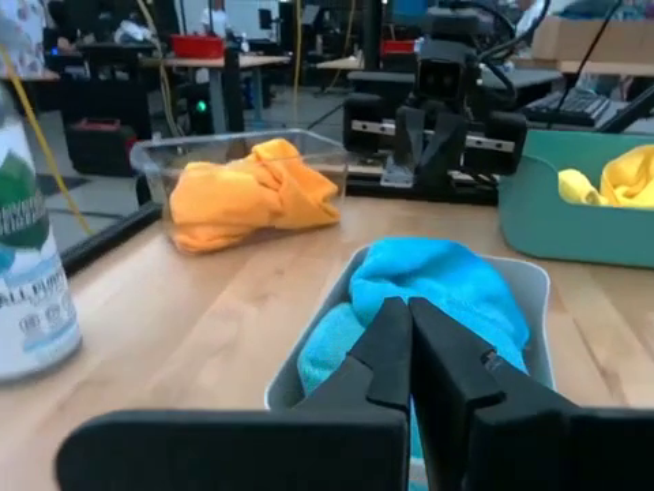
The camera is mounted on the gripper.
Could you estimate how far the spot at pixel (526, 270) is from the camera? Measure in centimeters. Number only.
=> 30.3
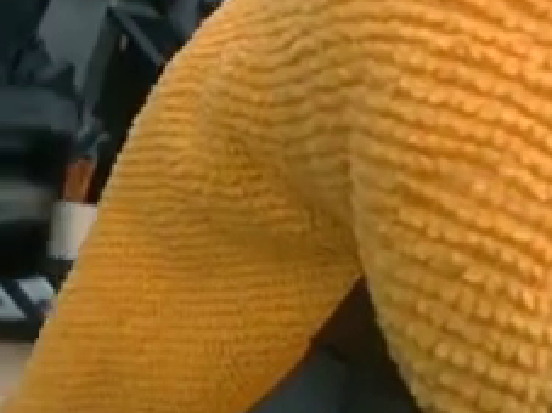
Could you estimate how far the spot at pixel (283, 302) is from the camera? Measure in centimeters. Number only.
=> 10.1
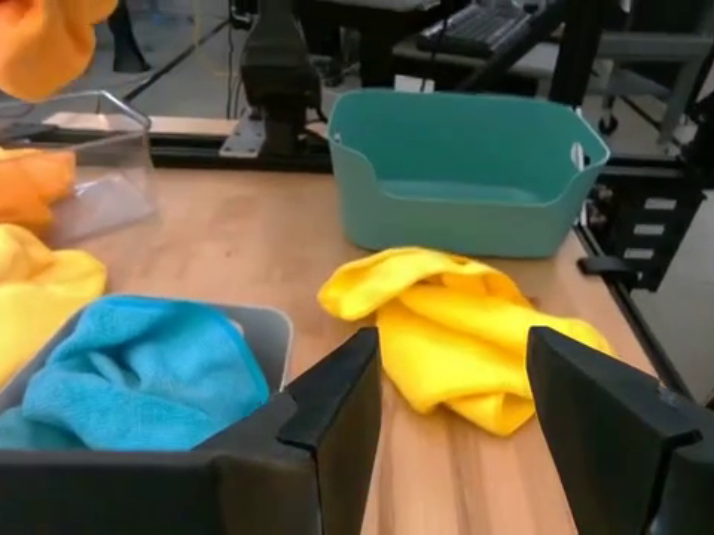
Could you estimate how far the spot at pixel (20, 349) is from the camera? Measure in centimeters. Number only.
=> 36.7
